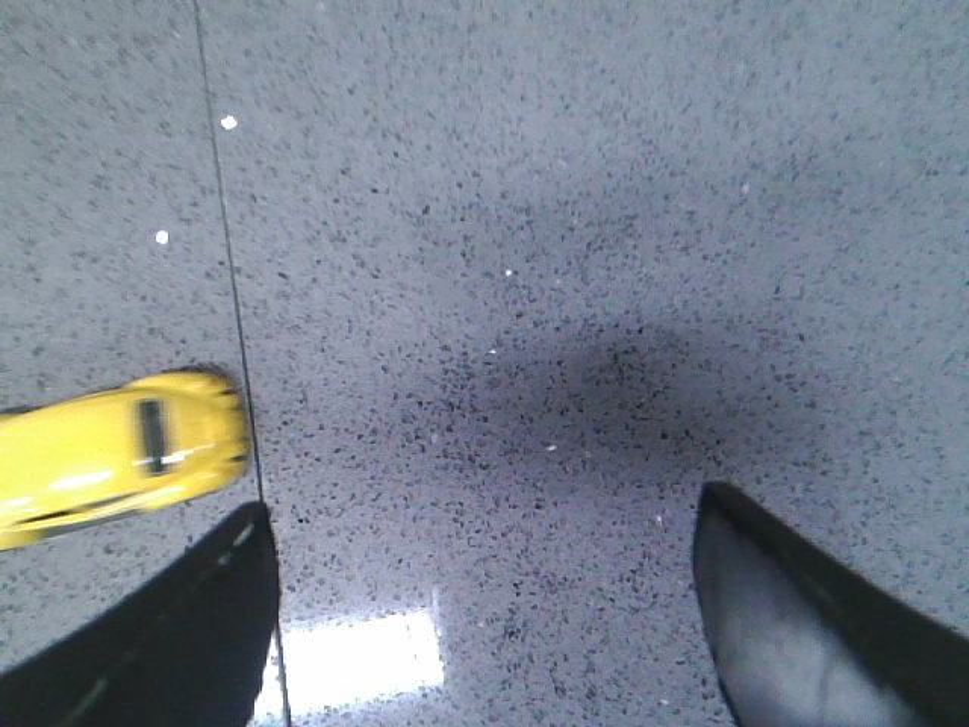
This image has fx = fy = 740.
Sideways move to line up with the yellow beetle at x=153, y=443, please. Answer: Around 11.5 cm to the left.
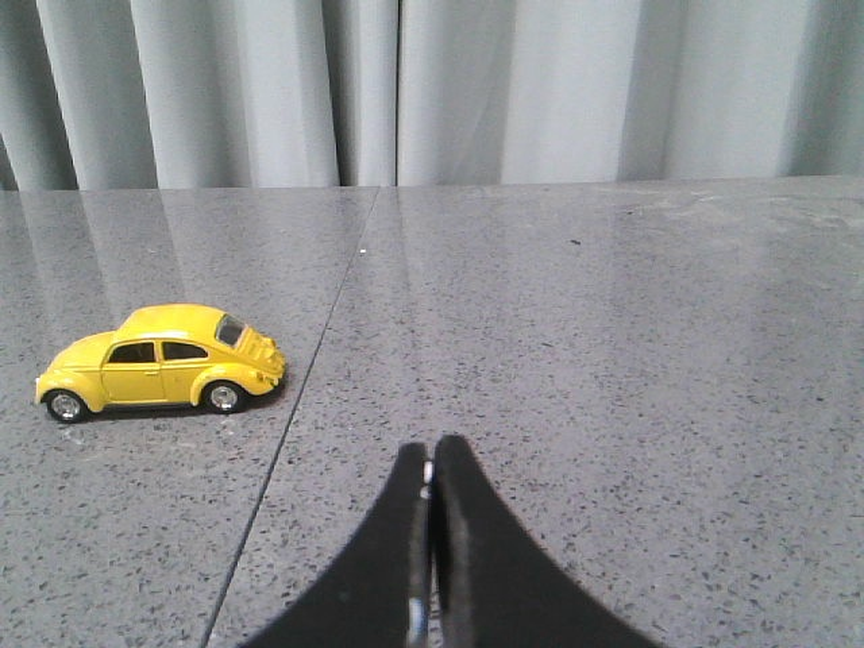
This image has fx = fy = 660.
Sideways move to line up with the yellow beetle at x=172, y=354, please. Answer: Around 11.6 cm to the left.
